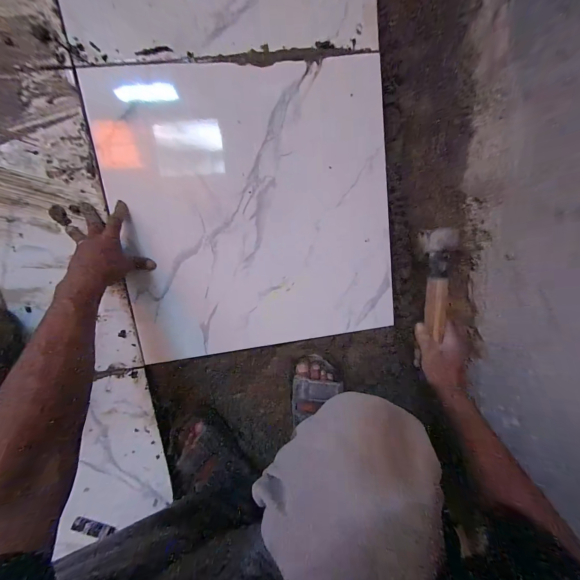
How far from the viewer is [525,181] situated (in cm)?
36.5

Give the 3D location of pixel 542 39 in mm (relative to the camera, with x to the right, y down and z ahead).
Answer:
(323, -321, 324)

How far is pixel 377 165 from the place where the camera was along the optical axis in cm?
47.0

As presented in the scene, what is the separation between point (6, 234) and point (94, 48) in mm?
324

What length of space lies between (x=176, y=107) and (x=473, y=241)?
0.563 m

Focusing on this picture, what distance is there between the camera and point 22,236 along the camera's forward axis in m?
0.417

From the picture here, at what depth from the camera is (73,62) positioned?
0.389m

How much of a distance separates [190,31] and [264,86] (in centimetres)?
13.4

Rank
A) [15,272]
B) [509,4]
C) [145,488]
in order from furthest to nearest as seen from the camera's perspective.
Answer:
[145,488] > [15,272] > [509,4]

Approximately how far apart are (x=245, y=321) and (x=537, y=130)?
1.705ft

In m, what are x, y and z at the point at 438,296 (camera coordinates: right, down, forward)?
(0.252, 0.010, 0.428)

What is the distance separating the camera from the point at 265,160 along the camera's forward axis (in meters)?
0.442

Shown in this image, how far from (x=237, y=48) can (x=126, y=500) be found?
86.4cm

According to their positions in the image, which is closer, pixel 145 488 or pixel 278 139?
pixel 278 139

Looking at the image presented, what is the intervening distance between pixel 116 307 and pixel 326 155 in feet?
1.519

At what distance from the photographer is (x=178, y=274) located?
460 mm

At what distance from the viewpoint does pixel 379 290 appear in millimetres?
507

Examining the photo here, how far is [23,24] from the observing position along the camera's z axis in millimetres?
370

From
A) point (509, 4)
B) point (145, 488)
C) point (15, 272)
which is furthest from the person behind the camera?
point (145, 488)

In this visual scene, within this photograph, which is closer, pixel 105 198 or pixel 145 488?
pixel 105 198

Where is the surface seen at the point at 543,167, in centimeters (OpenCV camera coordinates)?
(34.1, -16.5, 34.0)

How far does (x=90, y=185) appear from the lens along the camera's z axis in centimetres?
42.0

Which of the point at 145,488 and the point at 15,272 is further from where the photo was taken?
the point at 145,488
